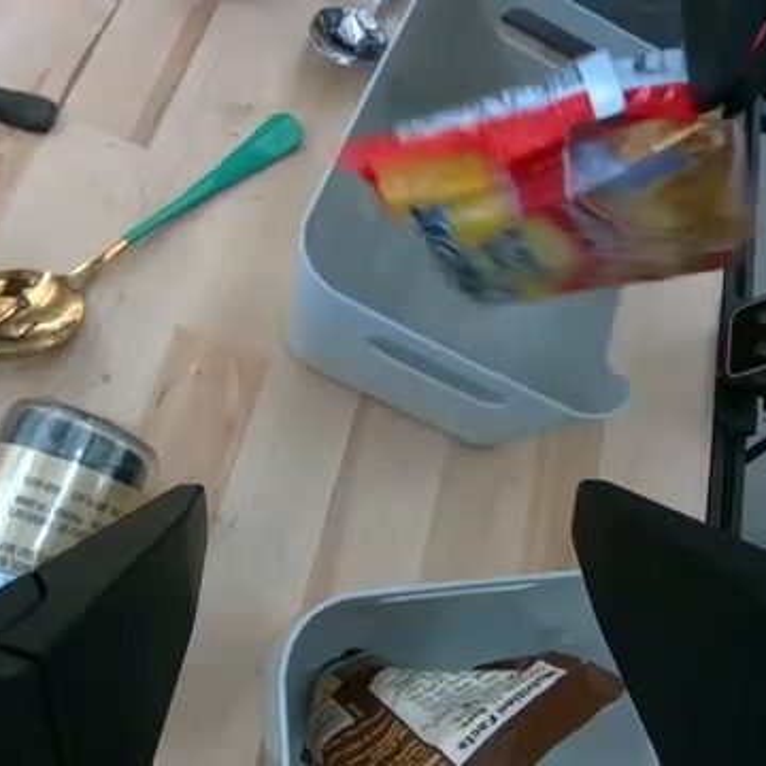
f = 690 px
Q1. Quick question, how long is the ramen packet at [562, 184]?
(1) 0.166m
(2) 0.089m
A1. 2

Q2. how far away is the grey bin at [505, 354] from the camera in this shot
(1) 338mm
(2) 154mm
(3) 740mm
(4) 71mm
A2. 1

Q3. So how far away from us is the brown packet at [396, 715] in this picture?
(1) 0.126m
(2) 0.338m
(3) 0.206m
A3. 3

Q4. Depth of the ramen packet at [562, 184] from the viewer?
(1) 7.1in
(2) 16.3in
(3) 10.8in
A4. 1

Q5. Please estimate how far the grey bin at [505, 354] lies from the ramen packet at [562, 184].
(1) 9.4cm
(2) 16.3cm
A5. 2

